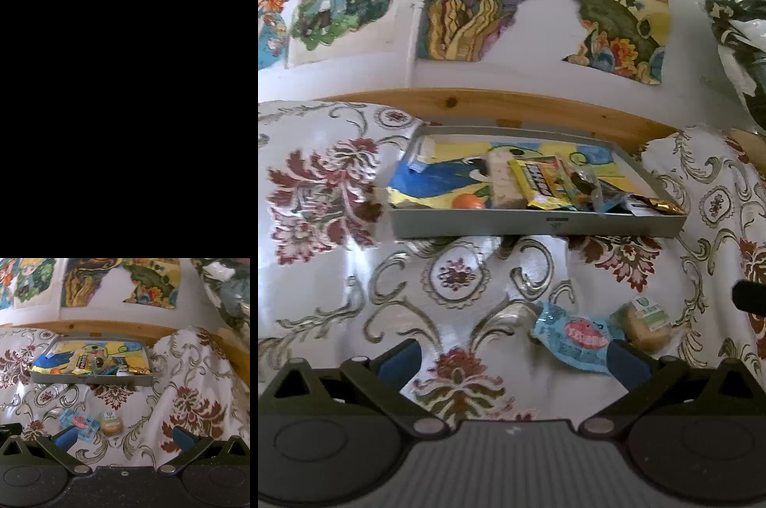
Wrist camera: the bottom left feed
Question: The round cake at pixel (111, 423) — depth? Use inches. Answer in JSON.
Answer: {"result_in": 11.9}

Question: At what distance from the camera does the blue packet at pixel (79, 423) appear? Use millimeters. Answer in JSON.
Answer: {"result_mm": 308}

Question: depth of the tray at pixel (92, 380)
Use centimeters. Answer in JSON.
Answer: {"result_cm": 37.9}

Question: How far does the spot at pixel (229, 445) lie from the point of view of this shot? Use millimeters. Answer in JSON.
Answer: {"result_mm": 64}

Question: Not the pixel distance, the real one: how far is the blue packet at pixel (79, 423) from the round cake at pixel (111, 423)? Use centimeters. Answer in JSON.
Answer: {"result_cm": 7.4}

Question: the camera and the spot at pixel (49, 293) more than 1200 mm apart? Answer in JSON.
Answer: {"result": false}

